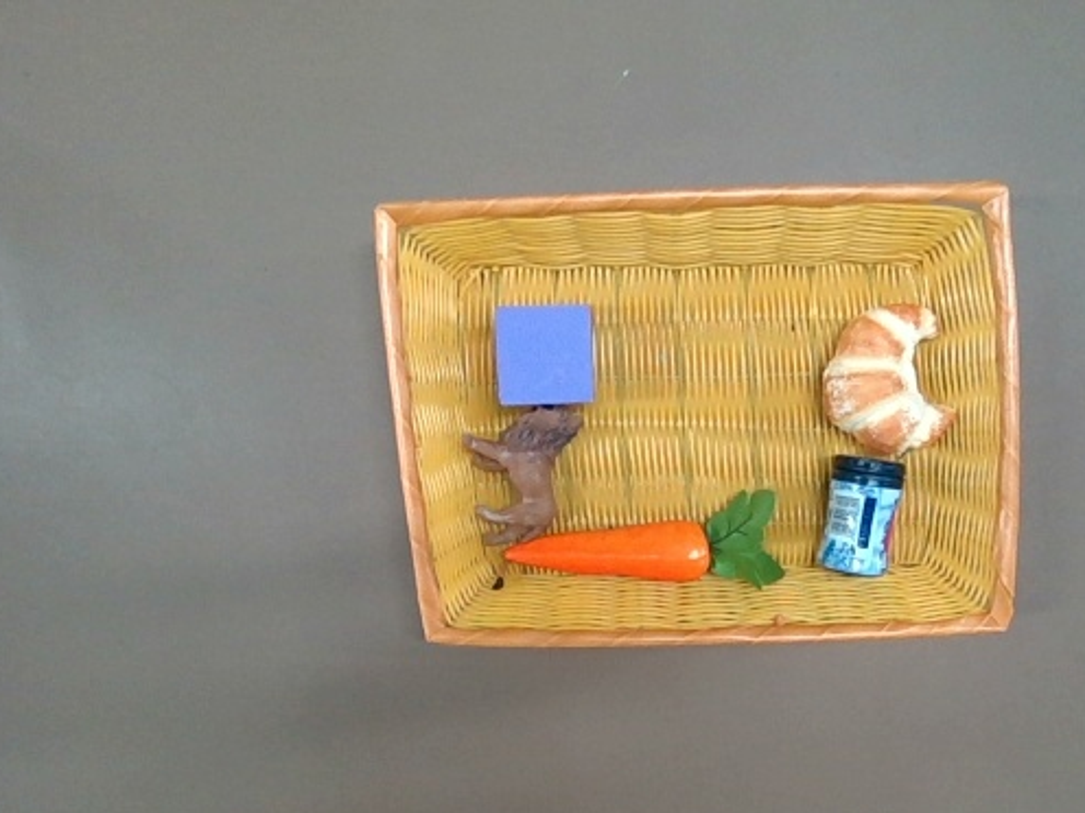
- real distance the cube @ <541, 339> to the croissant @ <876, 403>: 22.2 centimeters.
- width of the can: 4.5 centimeters.
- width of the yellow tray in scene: 39.7 centimeters.
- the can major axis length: 7.9 centimeters.
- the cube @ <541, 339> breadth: 6.0 centimeters.
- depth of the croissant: 55.9 centimeters.
